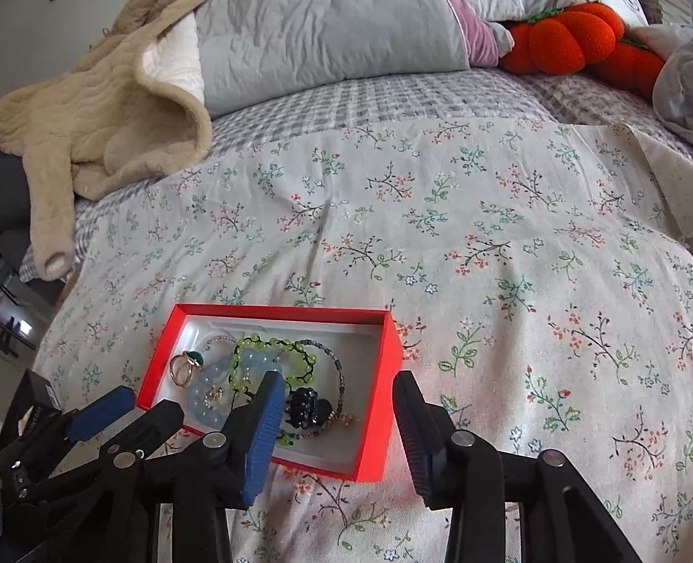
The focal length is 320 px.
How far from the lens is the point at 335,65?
53.9 cm

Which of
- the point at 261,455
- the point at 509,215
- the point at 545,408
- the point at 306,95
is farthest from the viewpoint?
the point at 306,95

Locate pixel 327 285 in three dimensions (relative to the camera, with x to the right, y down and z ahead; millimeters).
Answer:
(-17, 3, 270)

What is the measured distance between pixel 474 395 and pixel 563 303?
0.103 metres

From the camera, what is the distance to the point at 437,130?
349 mm

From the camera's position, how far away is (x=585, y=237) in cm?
23.3

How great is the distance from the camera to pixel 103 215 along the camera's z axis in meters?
0.539

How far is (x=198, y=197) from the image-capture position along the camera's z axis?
437 mm

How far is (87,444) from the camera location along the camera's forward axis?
22.1 centimetres

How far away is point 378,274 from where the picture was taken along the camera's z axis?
26.3cm

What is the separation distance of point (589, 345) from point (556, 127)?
0.300m

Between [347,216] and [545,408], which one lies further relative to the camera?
[347,216]

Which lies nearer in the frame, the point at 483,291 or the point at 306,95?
the point at 483,291

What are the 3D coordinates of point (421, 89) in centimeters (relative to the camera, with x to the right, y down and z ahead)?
(13.0, -33.5, 46.4)

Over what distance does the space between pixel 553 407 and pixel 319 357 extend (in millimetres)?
159

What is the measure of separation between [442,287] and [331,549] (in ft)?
0.675

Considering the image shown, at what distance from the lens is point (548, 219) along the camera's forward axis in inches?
10.80

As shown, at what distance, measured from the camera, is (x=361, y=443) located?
133 millimetres

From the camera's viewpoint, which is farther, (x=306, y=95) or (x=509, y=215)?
(x=306, y=95)

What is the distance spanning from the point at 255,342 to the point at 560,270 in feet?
0.798

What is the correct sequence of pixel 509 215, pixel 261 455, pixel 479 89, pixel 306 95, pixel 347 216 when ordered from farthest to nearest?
pixel 306 95, pixel 479 89, pixel 347 216, pixel 509 215, pixel 261 455

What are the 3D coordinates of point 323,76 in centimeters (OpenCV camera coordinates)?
(-4.5, -43.9, 56.9)

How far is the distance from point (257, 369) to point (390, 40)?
60.7 centimetres
